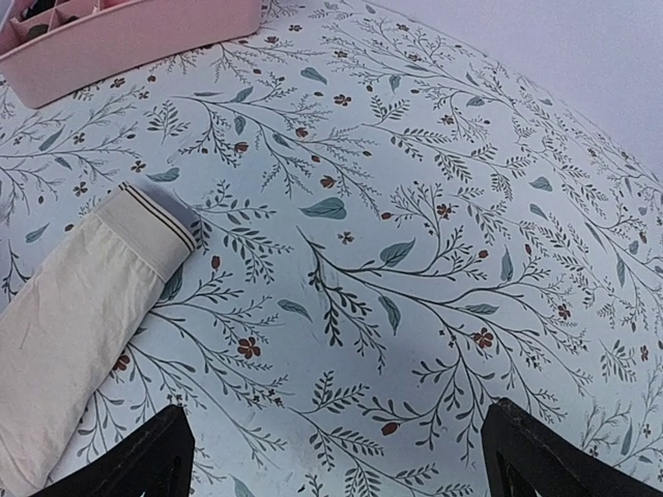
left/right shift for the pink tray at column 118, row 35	Left 8.2 inches.
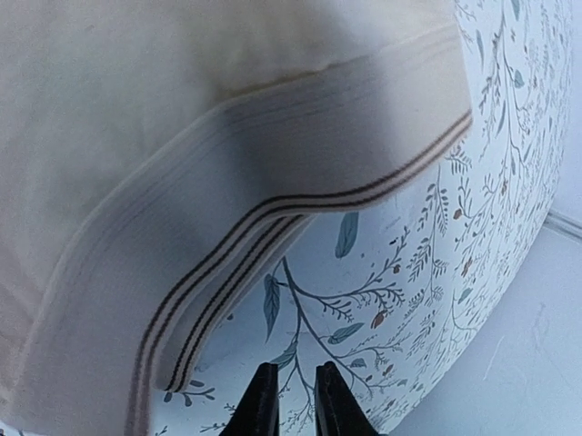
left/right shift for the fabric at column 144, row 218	Left 1.4 inches.
